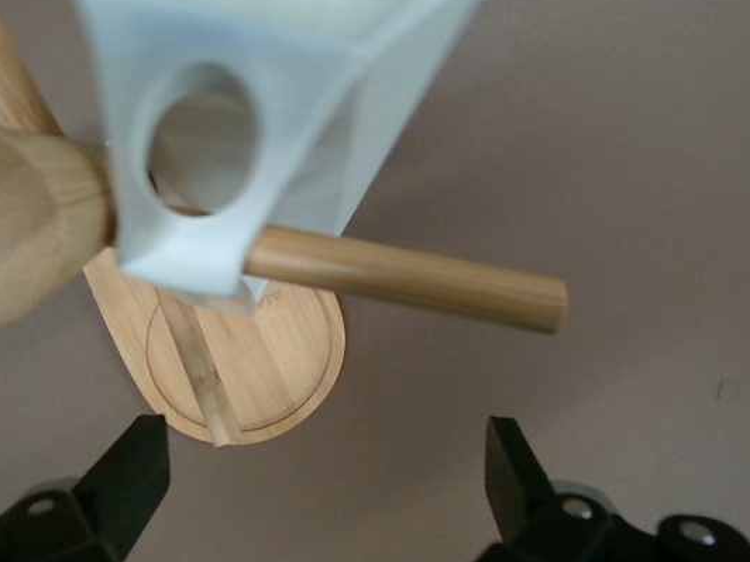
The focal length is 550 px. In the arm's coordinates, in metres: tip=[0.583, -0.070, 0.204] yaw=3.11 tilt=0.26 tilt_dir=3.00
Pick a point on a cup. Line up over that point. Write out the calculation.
Cup: pixel (269, 37)
Spot straight below the gripper: (268, 305)
Offset right in the image ≈ -0.018 m
Offset up in the image ≈ 0.103 m
Image right, in the arm's axes = (cos(yaw), sin(yaw)) = (cos(3.11), sin(3.11)) = (-1.000, 0.032)
Image up, in the arm's axes = (-sin(yaw), cos(yaw)) = (-0.032, -1.000)
Move = offset right × image right + offset up × image up = -0.018 × (-1.000, 0.032) + 0.103 × (-0.032, -1.000) = (0.015, -0.104) m
Target = tip + move = (0.583, -0.070) + (0.015, -0.104) = (0.598, -0.174) m
Length of the move = √(0.015² + (-0.104)²) = 0.105 m
Lined up before the move (within 0.02 m)? 0.105 ≥ 0.02, so no
